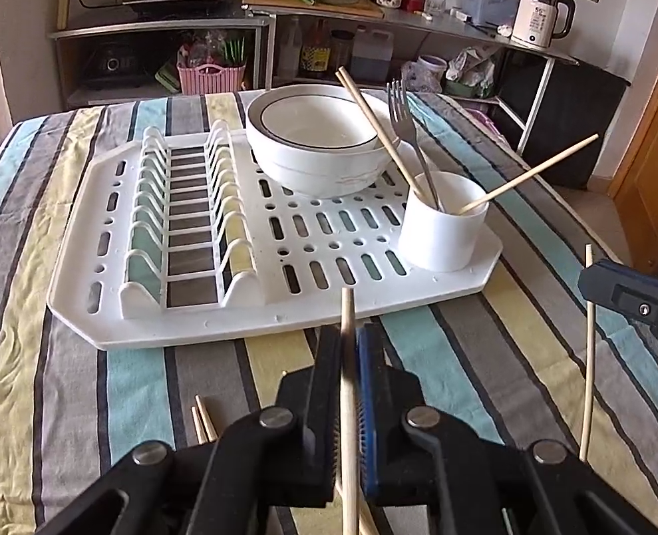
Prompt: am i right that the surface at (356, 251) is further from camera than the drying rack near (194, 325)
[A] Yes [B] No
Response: [A] Yes

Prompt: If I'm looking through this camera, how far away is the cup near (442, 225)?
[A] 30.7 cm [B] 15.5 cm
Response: [A] 30.7 cm

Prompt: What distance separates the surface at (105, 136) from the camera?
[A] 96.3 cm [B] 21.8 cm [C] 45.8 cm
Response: [C] 45.8 cm

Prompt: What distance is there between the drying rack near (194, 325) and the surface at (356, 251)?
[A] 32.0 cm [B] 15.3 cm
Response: [B] 15.3 cm

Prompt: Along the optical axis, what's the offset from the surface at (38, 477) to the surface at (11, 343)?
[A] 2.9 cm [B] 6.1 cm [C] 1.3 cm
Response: [B] 6.1 cm

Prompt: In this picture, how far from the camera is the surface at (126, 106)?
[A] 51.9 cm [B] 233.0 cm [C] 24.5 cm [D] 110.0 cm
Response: [A] 51.9 cm

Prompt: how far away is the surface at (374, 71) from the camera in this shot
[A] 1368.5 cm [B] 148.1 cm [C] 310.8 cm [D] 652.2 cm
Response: [B] 148.1 cm

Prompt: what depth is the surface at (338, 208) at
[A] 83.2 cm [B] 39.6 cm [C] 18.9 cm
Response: [B] 39.6 cm

